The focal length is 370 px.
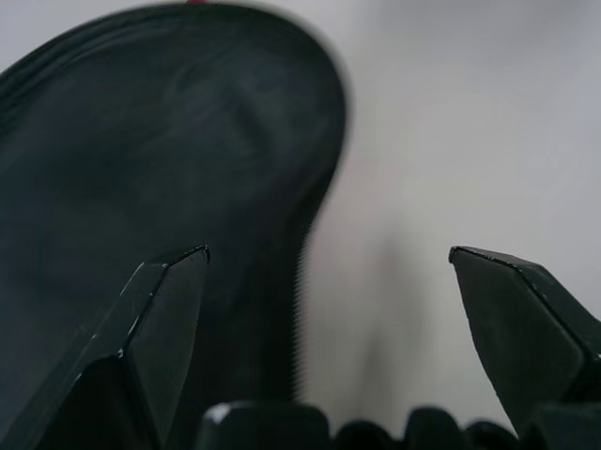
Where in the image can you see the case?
(159, 169)

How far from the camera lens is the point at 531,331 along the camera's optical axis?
0.225 ft

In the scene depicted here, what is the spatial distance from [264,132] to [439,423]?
0.137 metres

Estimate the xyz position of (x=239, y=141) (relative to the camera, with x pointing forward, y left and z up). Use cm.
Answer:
(16.8, 2.8, 3.9)

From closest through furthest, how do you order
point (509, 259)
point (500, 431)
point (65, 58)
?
point (500, 431), point (509, 259), point (65, 58)

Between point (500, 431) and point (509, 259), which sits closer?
point (500, 431)

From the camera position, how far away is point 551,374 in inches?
2.51

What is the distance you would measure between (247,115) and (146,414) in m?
0.138

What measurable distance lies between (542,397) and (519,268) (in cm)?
2.4

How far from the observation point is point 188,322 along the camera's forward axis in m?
0.084

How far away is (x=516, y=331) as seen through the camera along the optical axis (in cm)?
7.3

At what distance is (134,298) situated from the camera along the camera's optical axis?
0.217ft

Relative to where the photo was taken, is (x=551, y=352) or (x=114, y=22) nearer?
(x=551, y=352)

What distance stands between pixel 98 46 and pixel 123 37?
0.015m

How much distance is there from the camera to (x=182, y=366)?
0.258 ft

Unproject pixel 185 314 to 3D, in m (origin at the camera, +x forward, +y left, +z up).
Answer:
(0.082, 0.025, -0.019)

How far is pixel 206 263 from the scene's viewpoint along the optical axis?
0.101 m

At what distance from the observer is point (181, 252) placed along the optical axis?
8.4 cm
